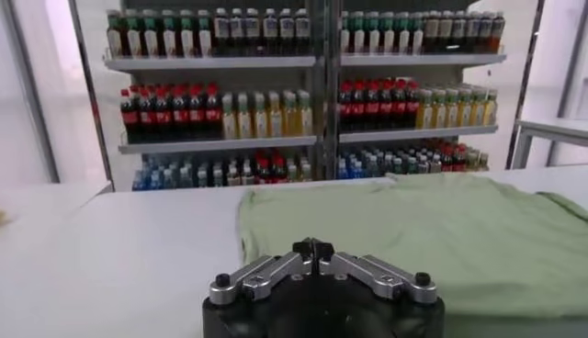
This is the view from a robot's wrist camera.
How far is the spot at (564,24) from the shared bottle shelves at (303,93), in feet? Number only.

6.8

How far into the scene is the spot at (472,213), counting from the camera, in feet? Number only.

1.6

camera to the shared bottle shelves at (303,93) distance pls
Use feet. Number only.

4.7

